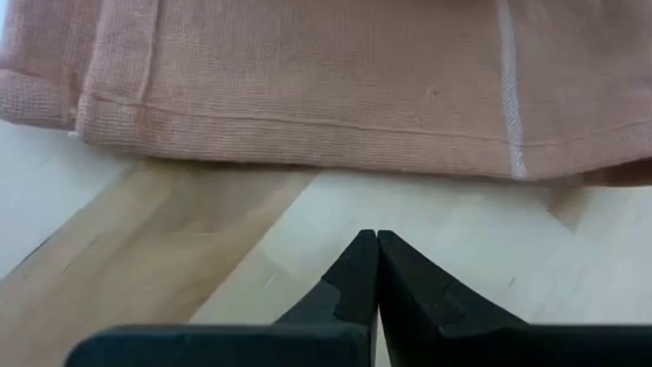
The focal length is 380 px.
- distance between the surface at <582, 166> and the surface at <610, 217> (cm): 4.0
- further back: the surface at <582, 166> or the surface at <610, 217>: surface at <610, 217>
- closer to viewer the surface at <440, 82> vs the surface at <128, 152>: surface at <128, 152>
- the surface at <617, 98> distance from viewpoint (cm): 13.3
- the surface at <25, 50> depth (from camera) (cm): 11.0
